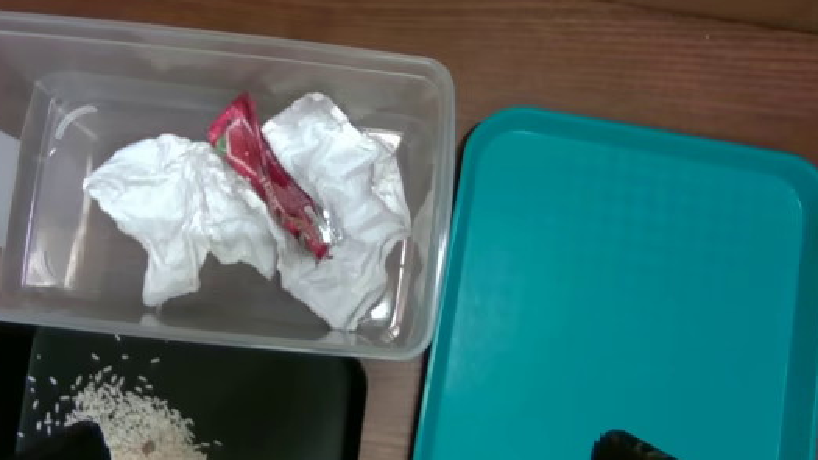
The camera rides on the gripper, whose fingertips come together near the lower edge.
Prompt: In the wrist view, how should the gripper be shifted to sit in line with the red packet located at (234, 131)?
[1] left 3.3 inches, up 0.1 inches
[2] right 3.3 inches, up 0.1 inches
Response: [1]

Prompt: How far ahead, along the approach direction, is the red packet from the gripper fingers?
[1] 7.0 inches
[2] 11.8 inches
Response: [2]

